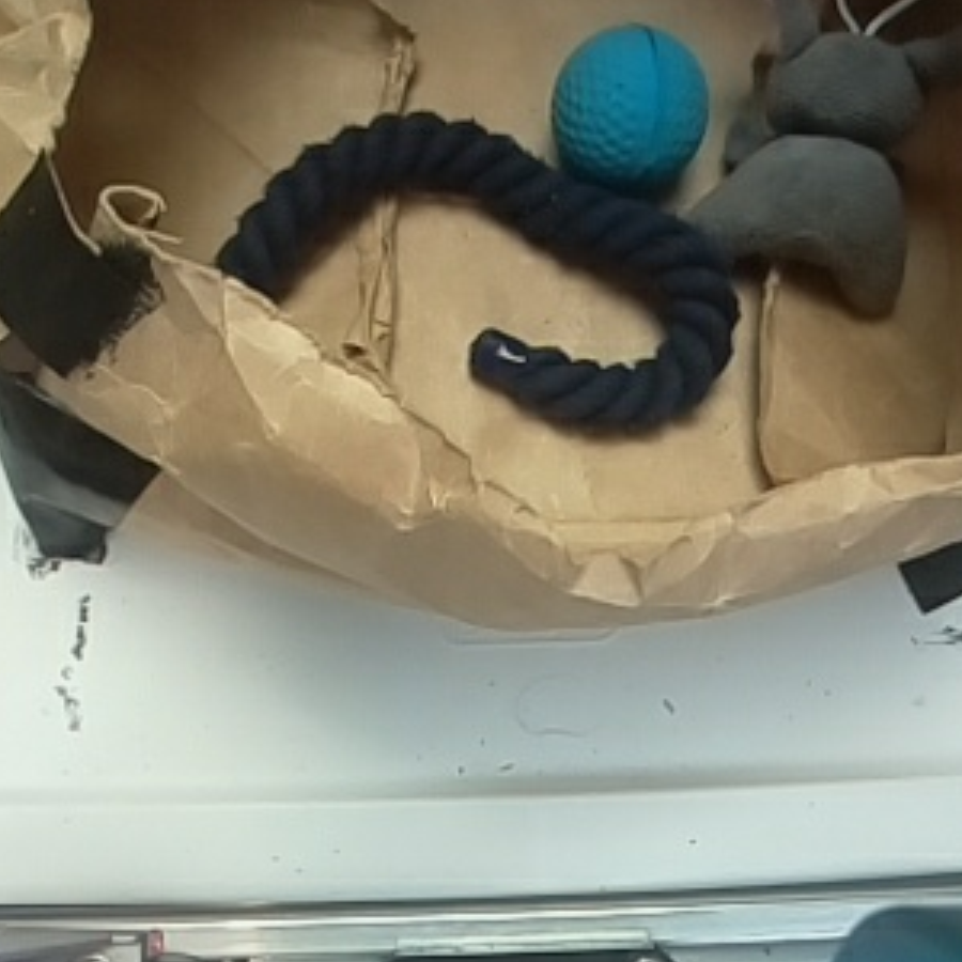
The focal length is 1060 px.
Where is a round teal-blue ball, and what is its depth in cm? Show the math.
Pixel: (630, 84)
Endpoints: (605, 183), (656, 31)
Apparent size = sqrt((656 - 605)^2 + (183 - 31)^2) = 160 px
True size ≈ 3.9 cm
Distance from the camera = focal length * true size / apparent size = 1060 * 3.9 / 160 = 25.8 cm
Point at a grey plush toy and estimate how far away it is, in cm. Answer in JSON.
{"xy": [809, 190], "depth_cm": 25.5}
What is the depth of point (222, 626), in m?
0.28
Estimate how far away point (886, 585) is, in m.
0.28
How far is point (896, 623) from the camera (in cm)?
27.6
